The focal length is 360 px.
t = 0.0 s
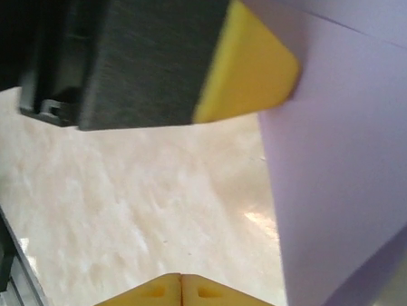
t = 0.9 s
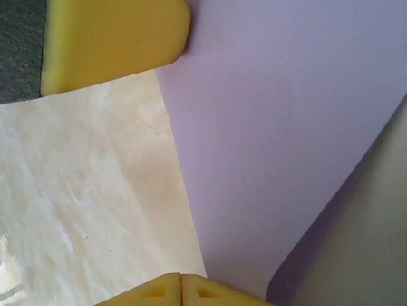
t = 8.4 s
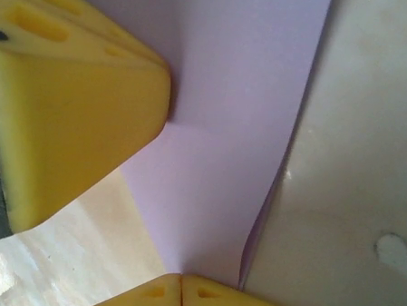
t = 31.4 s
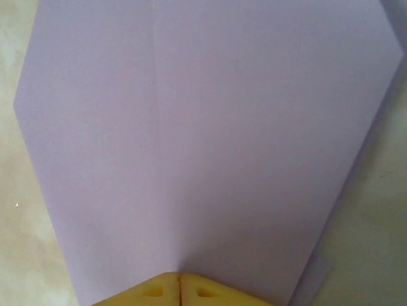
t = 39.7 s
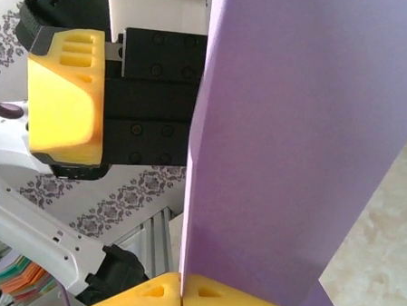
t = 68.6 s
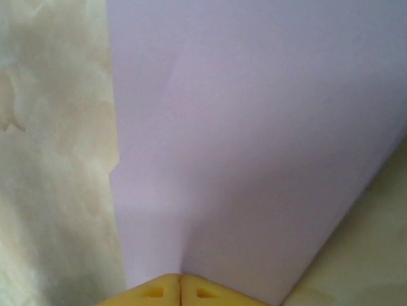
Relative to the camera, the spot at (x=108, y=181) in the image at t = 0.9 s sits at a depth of 12.9 cm.
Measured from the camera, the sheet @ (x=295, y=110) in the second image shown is 8.0 cm away.
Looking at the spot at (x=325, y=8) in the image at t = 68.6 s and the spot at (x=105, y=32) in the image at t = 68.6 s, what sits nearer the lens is the spot at (x=325, y=8) in the image at t = 68.6 s.
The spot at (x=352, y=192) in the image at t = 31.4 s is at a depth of 7.3 cm.
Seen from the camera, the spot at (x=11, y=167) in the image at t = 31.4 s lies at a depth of 12.0 cm.
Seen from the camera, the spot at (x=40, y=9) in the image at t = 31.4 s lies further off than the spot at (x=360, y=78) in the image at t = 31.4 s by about 3.6 cm.
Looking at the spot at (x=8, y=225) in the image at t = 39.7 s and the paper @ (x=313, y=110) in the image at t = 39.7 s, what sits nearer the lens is the paper @ (x=313, y=110) in the image at t = 39.7 s.
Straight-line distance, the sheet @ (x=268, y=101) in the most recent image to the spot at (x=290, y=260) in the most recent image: 3.1 cm.
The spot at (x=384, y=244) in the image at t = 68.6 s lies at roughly 5.5 cm from the camera.
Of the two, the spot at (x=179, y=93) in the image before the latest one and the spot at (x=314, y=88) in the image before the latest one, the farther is the spot at (x=179, y=93) in the image before the latest one.
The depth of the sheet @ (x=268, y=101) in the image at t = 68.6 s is 6.6 cm.
